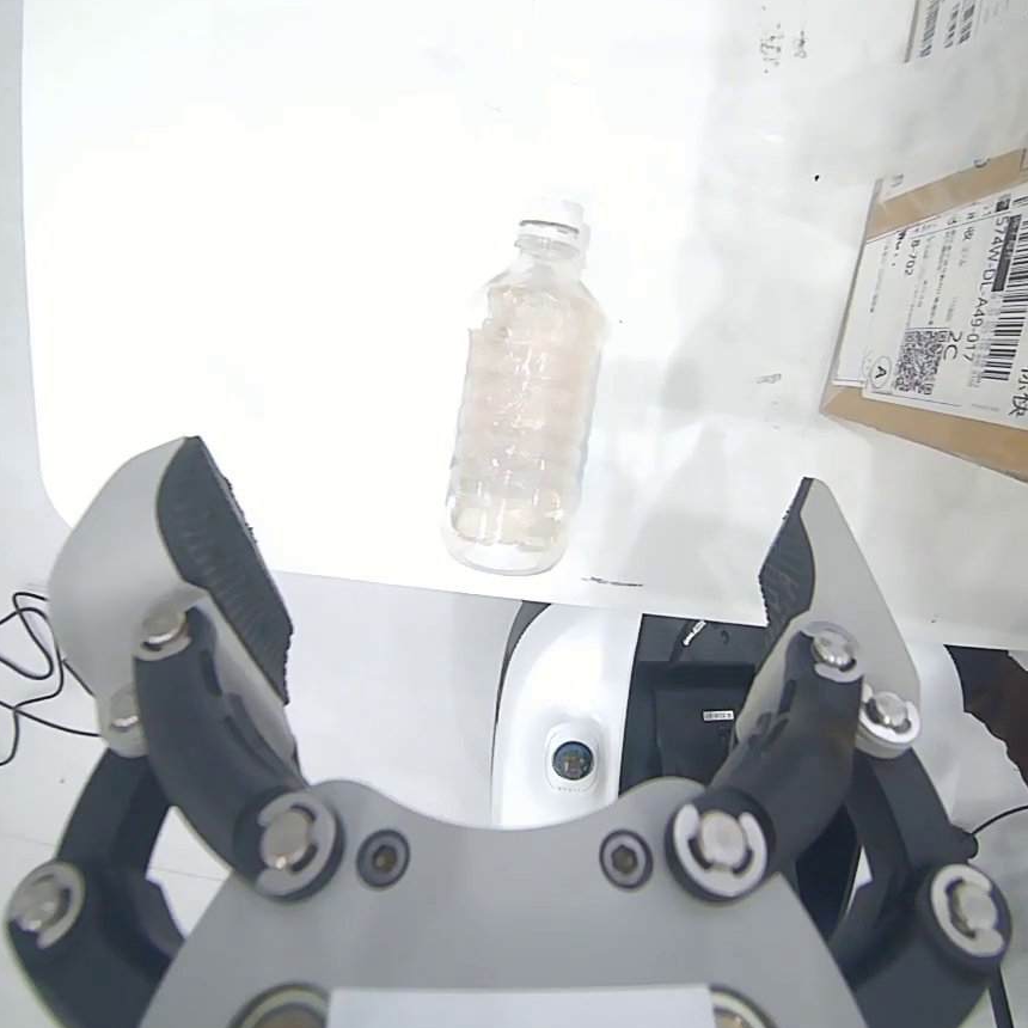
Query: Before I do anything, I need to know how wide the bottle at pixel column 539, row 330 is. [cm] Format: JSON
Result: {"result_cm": 6.4}
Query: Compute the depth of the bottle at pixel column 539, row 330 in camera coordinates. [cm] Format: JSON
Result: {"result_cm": 26.4}
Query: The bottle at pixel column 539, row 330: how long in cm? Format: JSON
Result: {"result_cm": 20.0}
